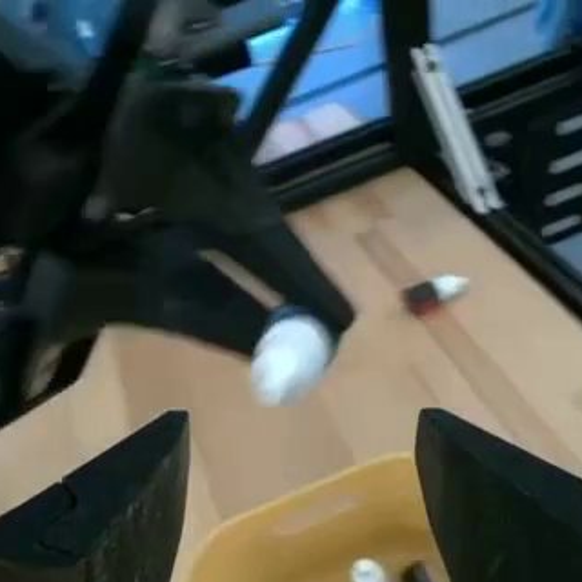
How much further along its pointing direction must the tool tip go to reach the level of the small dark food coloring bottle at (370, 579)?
13.4 centimeters

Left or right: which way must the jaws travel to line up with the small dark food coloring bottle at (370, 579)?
right

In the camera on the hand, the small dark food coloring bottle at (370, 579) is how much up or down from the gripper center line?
down 15.7 centimeters

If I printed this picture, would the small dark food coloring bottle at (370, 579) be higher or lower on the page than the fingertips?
lower

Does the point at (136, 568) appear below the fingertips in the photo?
yes

